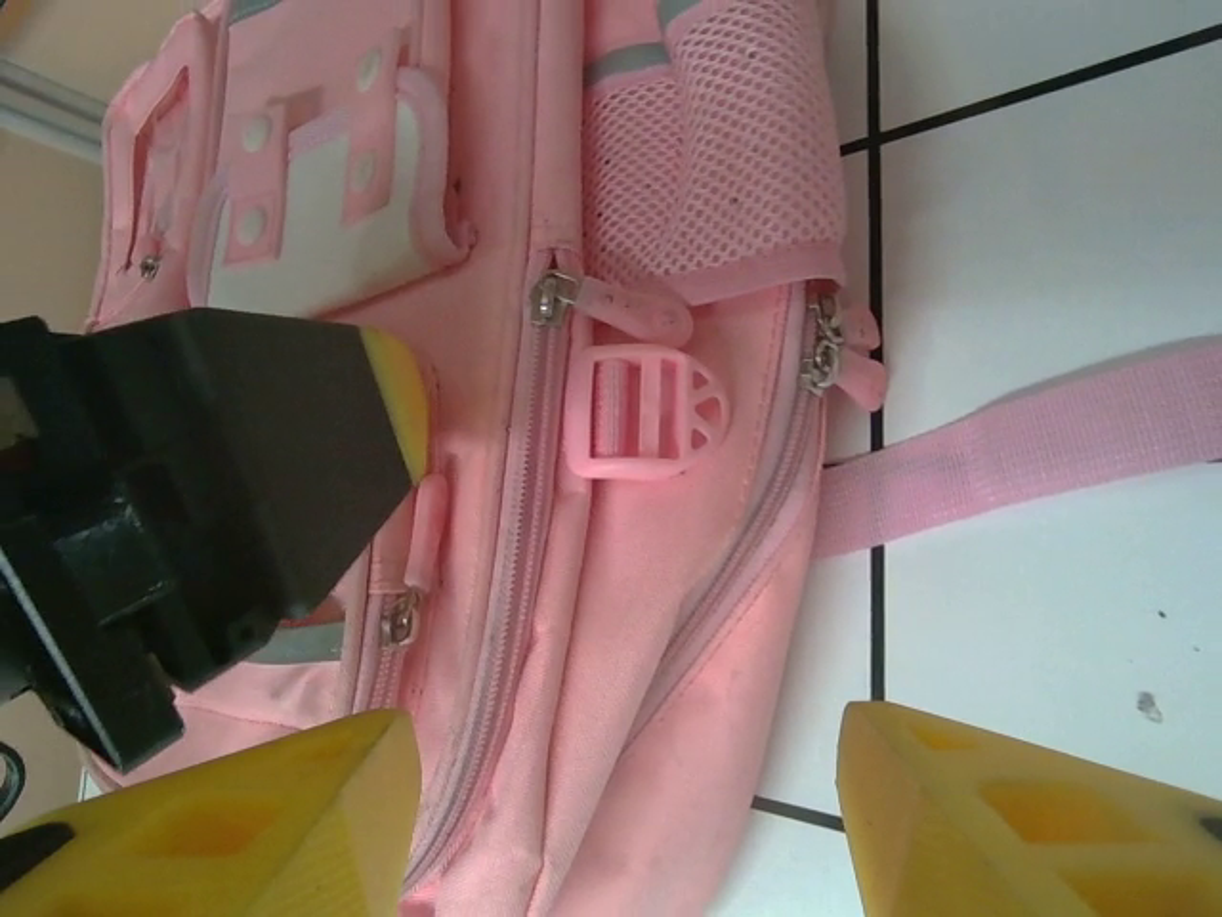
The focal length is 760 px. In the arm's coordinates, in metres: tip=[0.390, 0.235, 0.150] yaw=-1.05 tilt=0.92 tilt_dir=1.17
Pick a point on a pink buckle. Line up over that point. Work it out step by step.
Pink buckle: at (646, 409)
Where the gripper would land: (956, 682)
Offset right in the image ≈ -0.044 m
Offset up in the image ≈ 0.067 m
Image right, in the arm's axes = (cos(yaw), sin(yaw)) = (cos(-1.05), sin(-1.05)) = (0.498, -0.867)
Image up, in the arm's axes = (-sin(yaw), cos(yaw)) = (0.867, 0.498)
Move = offset right * image right + offset up * image up = -0.044 * (0.498, -0.867) + 0.067 * (0.867, 0.498) = (0.036, 0.072) m
New position = tip + move = (0.390, 0.235) + (0.036, 0.072) = (0.426, 0.307) m
Distance to move = sqrt(0.036^2 + 0.072^2) = 0.080 m
Already lined up (within 0.02 m)? 0.080 >= 0.02, so no
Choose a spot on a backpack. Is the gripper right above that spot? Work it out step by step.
Backpack: at (583, 199)
Where the gripper would land: (956, 682)
Offset right in the image ≈ -0.065 m
Offset up in the image ≈ 0.133 m
Image right, in the arm's axes = (cos(yaw), sin(yaw)) = (cos(-1.05), sin(-1.05)) = (0.498, -0.867)
Image up, in the arm's axes = (-sin(yaw), cos(yaw)) = (0.867, 0.498)
Move = offset right * image right + offset up * image up = -0.065 * (0.498, -0.867) + 0.133 * (0.867, 0.498) = (0.083, 0.123) m
New position = tip + move = (0.390, 0.235) + (0.083, 0.123) = (0.473, 0.358) m
Distance to move = sqrt(0.083^2 + 0.123^2) = 0.148 m
Lined up (within 0.02 m)? 0.148 >= 0.02, so no
